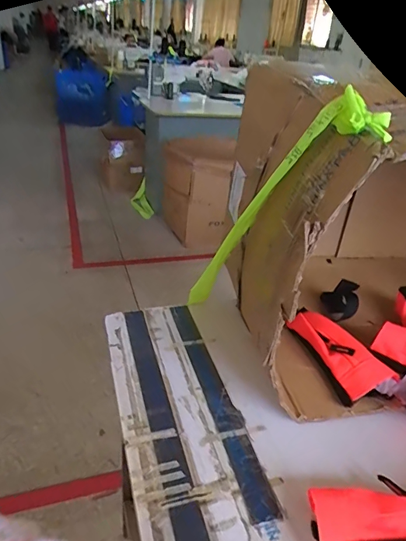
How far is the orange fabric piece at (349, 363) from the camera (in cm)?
69.9
